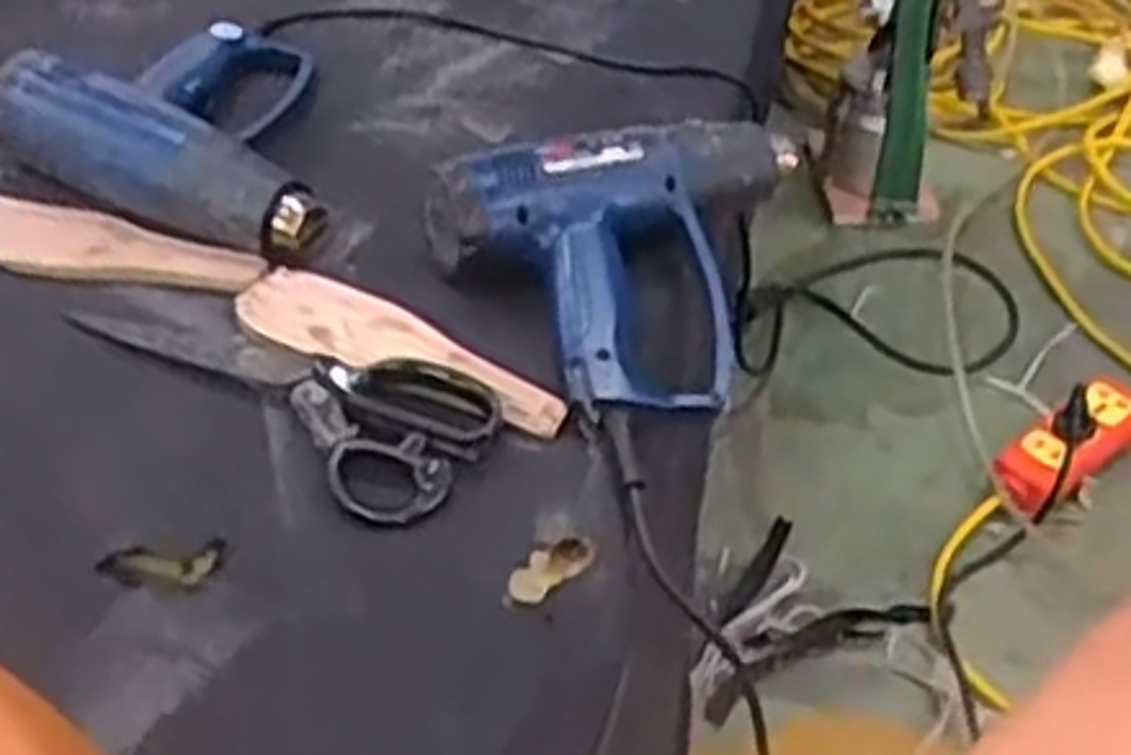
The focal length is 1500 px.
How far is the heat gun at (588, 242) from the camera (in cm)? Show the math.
Opposite edges: (439, 166), (796, 166)
Actual size ~ 21.4 cm
Size in the image = 796 - 439 = 357 px
Distance = focal length * actual size / size in the image = 1500 * 21.4 / 357 = 89.9 cm
